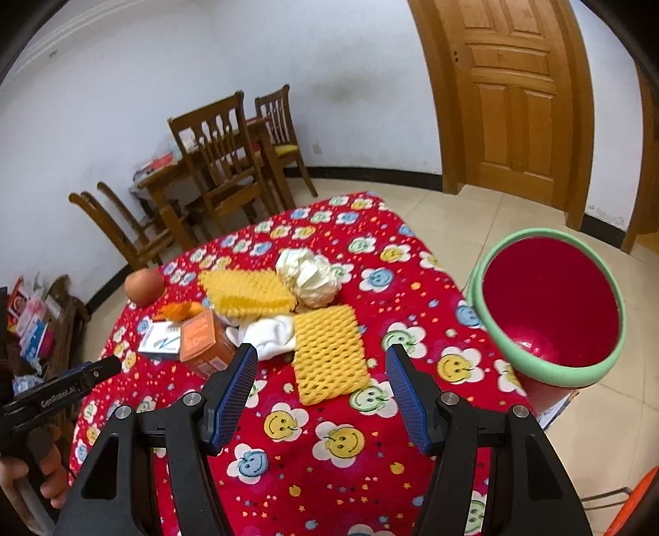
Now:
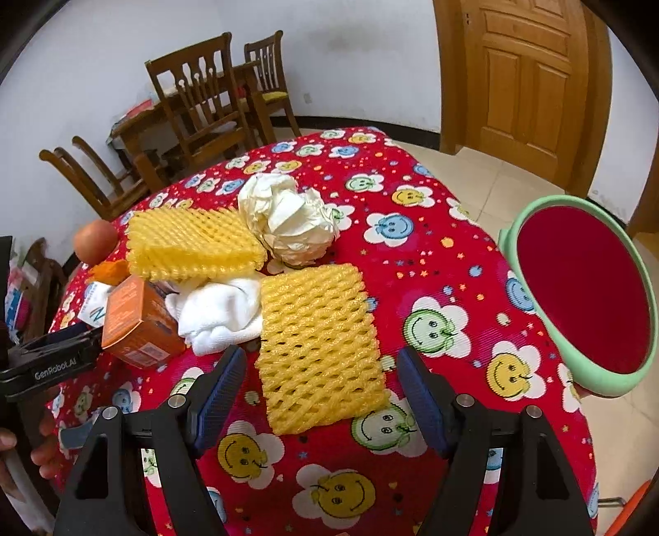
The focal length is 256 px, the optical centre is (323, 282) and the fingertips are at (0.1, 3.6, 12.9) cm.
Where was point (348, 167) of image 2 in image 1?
[350, 232]
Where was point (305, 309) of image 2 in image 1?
[320, 332]
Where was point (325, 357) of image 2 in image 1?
[332, 359]
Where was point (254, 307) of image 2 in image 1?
[290, 332]
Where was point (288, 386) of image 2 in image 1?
[310, 375]
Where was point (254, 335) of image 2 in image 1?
[291, 348]
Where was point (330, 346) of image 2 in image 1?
[335, 352]
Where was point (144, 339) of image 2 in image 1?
[214, 354]
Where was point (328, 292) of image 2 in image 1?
[334, 321]
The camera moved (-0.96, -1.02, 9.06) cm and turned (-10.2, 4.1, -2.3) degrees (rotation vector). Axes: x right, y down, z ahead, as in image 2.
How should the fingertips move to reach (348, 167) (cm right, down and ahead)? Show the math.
In image 1: (350, 232)
Lens distortion: too large to triangulate
Estimated depth ≈ 25.6 cm
Right of the camera ≈ 2.7 cm
Down from the camera ≈ -12.4 cm
Offset = (right, down, depth) - fingertips = (2.7, -12.4, 25.6) - (0.1, 3.6, 12.9) = (2.6, -16.0, 12.7) cm
Between the fingers? no
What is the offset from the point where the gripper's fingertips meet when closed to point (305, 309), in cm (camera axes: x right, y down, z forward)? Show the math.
In image 1: (320, 332)
Lens distortion: small
Without the rotation = (320, 332) rotated by (10.2, -4.1, 2.3) degrees = (301, 285)
Disparity in y = 285 - 309 = -24 px
Pixels from centre = 285 - 282 = 3 px
Depth = (focal length · move down - pixels from centre · move ahead) / disparity = (256 · (-1.02) - 3 · 9.06) / (-24) = (-261.12 - 27.18) / (-24) = -288.3 / (-24) = 12.0 cm
Right of the camera = (x - centre x) · depth / focal length = (305 - 323) · 12.0 / 256 = -0.8 cm
Down from the camera = (y - centre y) · depth / focal length = (309 - 282) · 12.0 / 256 = 1.3 cm
Offset = (right, down, depth) - fingertips = (-0.8, 1.3, 12.0) - (0.1, 3.6, 12.9) = (-0.9, -2.3, -0.9) cm
Between the fingers? no
